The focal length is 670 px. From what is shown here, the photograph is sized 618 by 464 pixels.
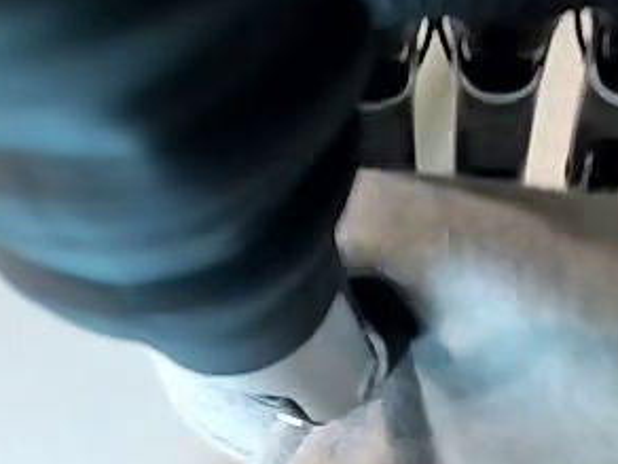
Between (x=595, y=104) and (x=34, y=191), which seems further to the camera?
(x=595, y=104)

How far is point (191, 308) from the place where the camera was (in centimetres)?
7.3

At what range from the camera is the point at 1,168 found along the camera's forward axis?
5.9 cm

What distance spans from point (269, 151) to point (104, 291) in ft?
0.076

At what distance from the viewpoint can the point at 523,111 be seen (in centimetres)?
13.7

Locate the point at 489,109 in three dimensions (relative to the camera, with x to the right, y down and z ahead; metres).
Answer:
(0.035, -0.023, 0.134)

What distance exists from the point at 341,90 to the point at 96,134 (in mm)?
24

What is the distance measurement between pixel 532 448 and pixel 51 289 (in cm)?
7.8

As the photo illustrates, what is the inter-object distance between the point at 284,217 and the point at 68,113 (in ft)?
0.082

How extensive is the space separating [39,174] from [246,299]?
0.025 metres

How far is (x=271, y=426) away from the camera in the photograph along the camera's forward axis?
10.9 cm

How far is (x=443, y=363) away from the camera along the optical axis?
4.43 inches

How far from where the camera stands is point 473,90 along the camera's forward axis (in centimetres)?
12.9

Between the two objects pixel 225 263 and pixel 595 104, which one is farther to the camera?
pixel 595 104

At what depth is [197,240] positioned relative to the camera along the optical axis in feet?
0.217

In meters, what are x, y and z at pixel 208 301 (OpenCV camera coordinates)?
(-0.011, 0.008, 0.073)

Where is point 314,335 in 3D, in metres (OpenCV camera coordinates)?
(0.001, 0.015, 0.094)

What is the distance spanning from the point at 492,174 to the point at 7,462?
701mm

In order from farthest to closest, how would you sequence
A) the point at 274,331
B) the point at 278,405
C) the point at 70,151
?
1. the point at 278,405
2. the point at 274,331
3. the point at 70,151

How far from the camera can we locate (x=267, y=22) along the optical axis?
0.190ft

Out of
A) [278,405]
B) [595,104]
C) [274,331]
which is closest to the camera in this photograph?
[274,331]

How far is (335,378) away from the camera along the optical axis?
0.104 meters

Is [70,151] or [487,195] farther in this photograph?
[487,195]
